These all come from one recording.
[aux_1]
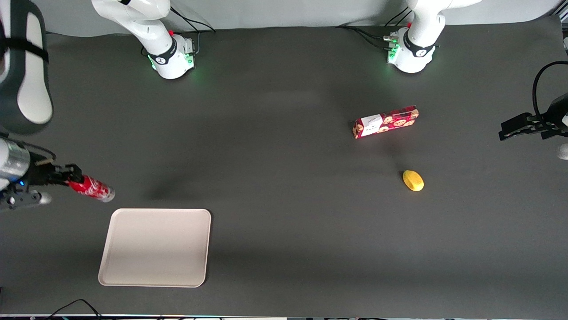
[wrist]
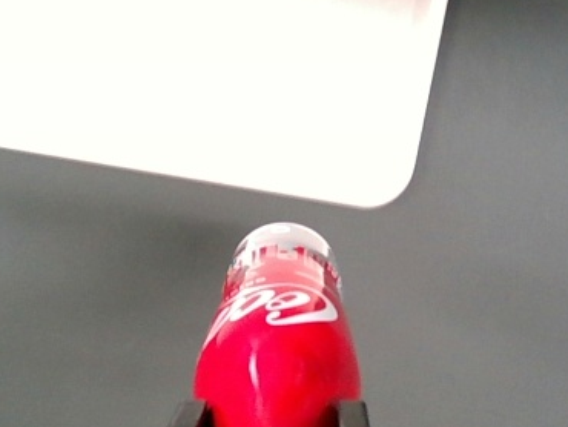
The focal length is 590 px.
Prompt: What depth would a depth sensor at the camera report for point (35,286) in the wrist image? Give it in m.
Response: ~0.472 m

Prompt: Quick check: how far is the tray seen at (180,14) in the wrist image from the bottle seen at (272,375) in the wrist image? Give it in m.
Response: ~0.338 m

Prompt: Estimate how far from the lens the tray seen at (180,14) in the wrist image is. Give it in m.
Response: ~0.430 m

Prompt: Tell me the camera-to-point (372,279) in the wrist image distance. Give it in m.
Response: ~0.468 m

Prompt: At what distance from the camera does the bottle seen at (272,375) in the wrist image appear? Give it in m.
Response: ~0.157 m

